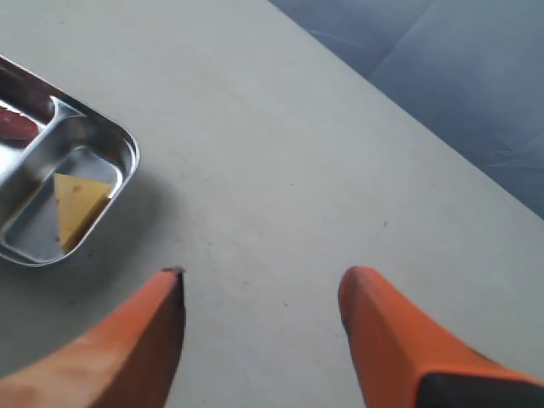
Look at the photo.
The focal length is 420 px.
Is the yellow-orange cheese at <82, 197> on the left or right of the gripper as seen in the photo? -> left
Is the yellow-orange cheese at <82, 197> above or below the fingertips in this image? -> above
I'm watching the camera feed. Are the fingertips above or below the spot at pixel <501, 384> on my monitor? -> above
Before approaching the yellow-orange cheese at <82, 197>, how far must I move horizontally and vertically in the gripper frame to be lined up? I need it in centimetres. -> 17 centimetres to the left, 7 centimetres down
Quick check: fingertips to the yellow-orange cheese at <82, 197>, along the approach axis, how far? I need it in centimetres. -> about 26 centimetres
